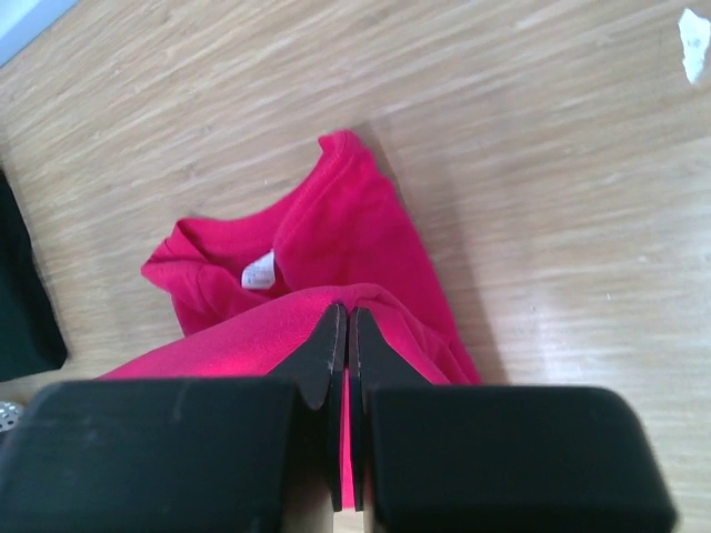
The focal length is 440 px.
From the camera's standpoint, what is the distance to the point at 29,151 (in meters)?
0.431

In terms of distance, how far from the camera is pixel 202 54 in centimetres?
30.6

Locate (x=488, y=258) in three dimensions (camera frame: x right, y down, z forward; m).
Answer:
(0.073, -0.004, 0.241)

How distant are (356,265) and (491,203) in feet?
0.288

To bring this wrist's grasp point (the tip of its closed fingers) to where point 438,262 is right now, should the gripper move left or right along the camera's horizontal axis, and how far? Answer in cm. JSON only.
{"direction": "right", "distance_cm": 5.0}

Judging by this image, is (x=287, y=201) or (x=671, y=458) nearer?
(x=671, y=458)

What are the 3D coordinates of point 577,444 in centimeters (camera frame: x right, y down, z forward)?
(1.6, 1.3, 3.1)

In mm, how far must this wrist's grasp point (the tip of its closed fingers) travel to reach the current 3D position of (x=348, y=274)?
125

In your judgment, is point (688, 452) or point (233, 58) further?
point (233, 58)

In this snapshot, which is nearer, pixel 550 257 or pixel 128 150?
pixel 550 257

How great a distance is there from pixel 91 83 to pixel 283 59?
0.664 ft

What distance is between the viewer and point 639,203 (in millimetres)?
203

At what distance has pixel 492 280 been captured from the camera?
9.54 inches

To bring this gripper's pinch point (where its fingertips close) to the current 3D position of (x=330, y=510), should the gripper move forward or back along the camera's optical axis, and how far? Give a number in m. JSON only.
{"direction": "back", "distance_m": 0.069}

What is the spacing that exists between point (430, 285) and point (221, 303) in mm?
164

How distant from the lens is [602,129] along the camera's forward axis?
0.670 feet

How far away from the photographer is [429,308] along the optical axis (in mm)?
253

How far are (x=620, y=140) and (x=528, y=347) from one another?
11.4 cm

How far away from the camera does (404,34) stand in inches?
9.38

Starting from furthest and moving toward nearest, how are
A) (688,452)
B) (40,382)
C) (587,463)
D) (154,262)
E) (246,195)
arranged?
(40,382)
(154,262)
(246,195)
(688,452)
(587,463)

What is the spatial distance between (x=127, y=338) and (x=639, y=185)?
426 mm

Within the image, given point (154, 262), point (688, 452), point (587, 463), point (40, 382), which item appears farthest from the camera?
point (40, 382)

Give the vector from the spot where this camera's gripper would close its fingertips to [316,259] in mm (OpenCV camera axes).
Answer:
(-23, -22, 129)

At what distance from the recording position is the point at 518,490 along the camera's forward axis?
0.030m

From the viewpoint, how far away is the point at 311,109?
275mm

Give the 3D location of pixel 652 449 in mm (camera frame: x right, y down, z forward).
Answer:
(152, 94, 221)

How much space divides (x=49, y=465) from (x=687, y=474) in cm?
27.9
